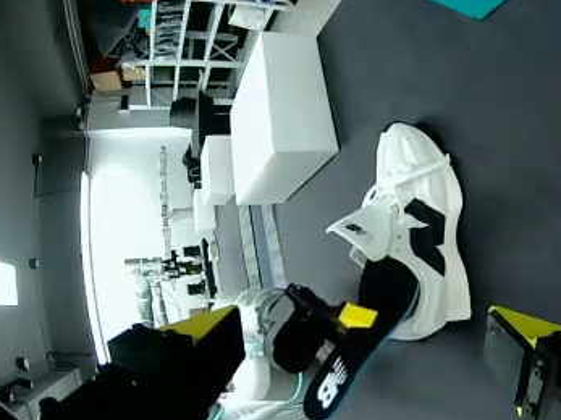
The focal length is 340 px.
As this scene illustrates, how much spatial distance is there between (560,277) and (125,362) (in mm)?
363

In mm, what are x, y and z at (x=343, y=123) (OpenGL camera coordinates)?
(121, 171, -648)

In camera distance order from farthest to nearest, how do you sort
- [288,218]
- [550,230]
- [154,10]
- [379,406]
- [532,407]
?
[154,10] → [288,218] → [379,406] → [550,230] → [532,407]

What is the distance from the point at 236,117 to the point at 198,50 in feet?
12.797

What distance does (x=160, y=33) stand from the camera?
332.9 centimetres

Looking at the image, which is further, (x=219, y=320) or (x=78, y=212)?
(x=78, y=212)

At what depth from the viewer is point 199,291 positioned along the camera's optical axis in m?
4.349

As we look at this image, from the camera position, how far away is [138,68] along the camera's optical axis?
4.178 m

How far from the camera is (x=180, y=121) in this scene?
15.380 feet

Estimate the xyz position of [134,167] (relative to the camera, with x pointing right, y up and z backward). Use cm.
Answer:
(-225.7, 60.1, -484.2)

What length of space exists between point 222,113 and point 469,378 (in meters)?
3.806

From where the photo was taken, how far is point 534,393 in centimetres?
5.7

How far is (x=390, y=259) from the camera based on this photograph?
393mm

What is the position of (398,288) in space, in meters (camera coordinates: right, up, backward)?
(0.135, -0.094, -0.373)

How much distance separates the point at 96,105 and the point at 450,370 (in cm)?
577.9

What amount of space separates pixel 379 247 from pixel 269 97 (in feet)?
1.334

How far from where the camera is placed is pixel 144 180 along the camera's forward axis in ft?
15.866

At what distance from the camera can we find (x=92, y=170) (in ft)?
15.574

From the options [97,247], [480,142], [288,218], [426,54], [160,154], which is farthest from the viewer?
[97,247]

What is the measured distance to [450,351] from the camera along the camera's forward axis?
0.411m

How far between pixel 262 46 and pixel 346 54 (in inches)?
7.60

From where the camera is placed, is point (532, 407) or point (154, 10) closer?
point (532, 407)

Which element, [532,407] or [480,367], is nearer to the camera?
[532,407]
